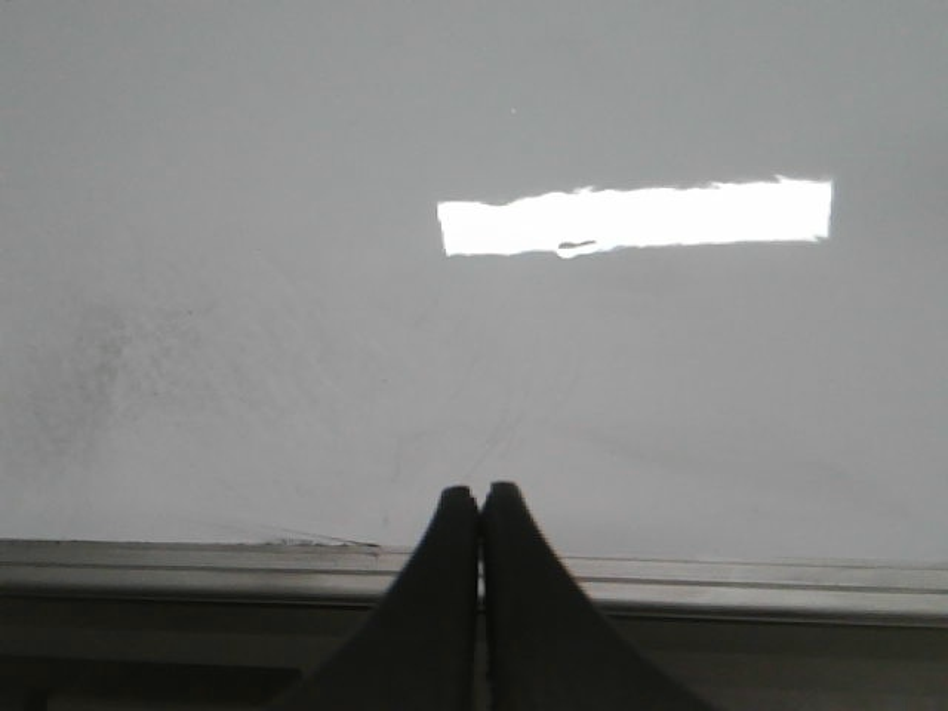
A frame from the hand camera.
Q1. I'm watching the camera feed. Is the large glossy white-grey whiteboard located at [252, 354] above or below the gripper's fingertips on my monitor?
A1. above

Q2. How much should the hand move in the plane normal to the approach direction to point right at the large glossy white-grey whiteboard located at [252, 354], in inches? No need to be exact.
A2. 4 inches to the left, 2 inches down

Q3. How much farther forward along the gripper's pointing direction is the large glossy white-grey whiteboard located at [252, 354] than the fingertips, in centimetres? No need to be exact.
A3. 21 centimetres

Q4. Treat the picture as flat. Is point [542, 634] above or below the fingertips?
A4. below

